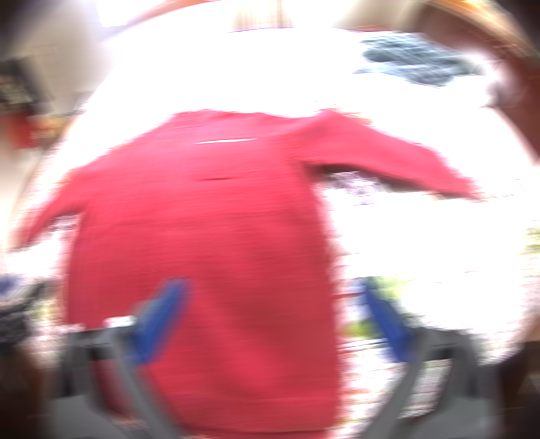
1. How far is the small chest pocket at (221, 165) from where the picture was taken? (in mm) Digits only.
326
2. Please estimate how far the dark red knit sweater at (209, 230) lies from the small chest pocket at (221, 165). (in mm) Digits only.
117
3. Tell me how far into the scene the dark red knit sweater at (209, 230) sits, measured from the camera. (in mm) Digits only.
271
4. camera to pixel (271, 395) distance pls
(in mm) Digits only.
176
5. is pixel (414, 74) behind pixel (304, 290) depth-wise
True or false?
True.
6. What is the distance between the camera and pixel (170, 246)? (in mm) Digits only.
260
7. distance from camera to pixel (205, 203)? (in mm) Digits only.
290
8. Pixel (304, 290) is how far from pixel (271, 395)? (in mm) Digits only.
137
